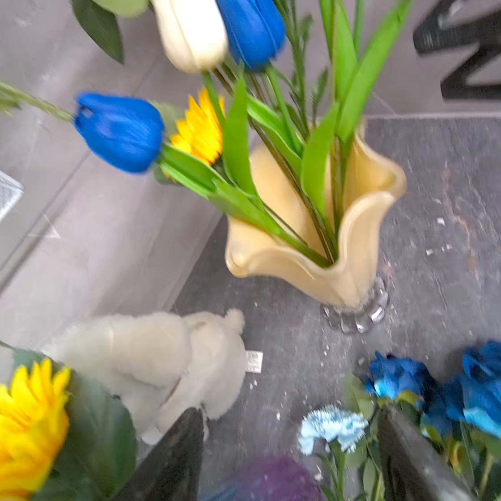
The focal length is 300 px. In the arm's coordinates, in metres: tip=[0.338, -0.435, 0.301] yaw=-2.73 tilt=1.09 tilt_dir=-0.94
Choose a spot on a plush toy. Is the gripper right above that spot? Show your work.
Plush toy: at (159, 362)
Spot straight below the gripper: (391, 452)
Offset right in the picture ≈ -0.173 m
Offset up in the picture ≈ 0.064 m
Picture right, in the arm's axes = (cos(yaw), sin(yaw)) = (cos(-2.73), sin(-2.73)) = (-0.916, -0.400)
Picture up, in the arm's axes = (-sin(yaw), cos(yaw)) = (0.400, -0.916)
Move = offset right × picture right + offset up × picture up = -0.173 × (-0.916, -0.400) + 0.064 × (0.400, -0.916) = (0.184, 0.011) m
Goal = tip + move = (0.338, -0.435) + (0.184, 0.011) = (0.522, -0.424) m
Distance to move = √(0.184² + 0.011²) = 0.184 m
Lined up (within 0.02 m)? 0.184 ≥ 0.02, so no
